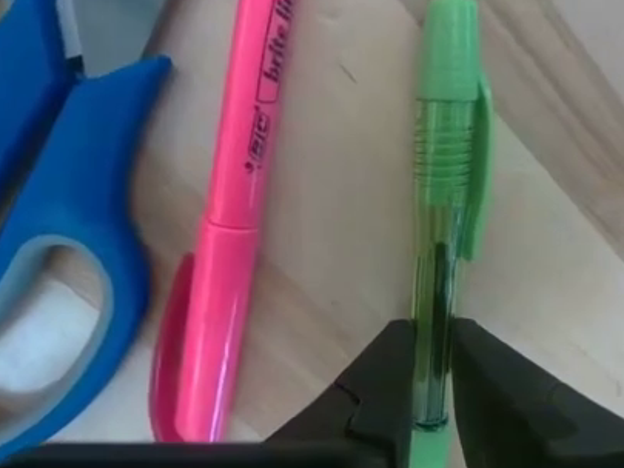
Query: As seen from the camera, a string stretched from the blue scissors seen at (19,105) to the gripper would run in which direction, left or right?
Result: right
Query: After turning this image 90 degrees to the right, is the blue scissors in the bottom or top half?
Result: top
